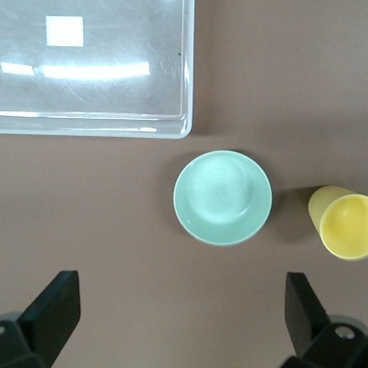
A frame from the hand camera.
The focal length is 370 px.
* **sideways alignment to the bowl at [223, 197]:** 3.4 cm right
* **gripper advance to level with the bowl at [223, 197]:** 32.3 cm
